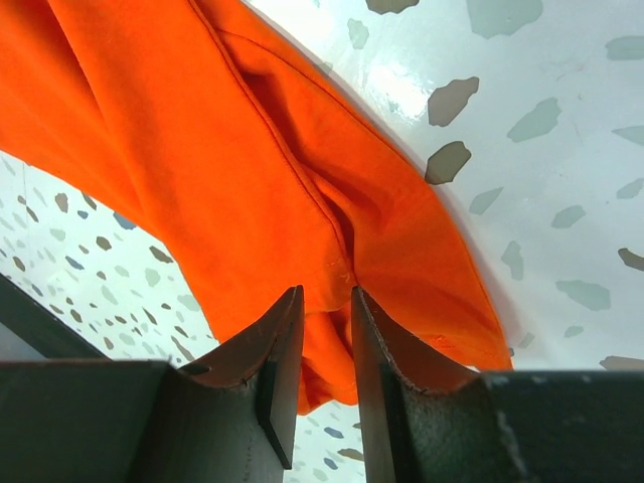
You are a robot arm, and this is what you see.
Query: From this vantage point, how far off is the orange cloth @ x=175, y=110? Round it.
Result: I'd estimate 6 inches.
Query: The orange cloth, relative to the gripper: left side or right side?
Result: Confirmed: left.
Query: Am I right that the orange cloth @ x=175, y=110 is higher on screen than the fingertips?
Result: Yes.
